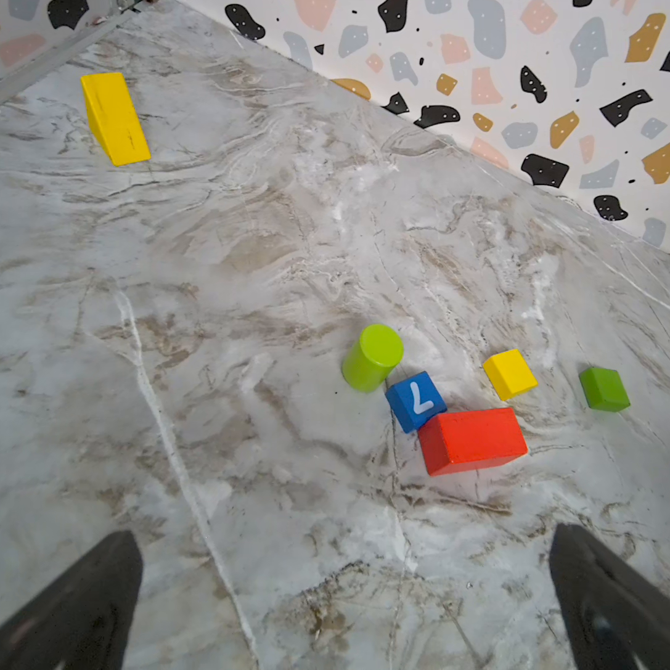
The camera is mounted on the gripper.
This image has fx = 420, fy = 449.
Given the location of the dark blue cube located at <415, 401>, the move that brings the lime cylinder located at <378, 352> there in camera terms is 2.6 cm right, 3.1 cm down and 1.7 cm forward.
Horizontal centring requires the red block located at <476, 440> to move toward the left.
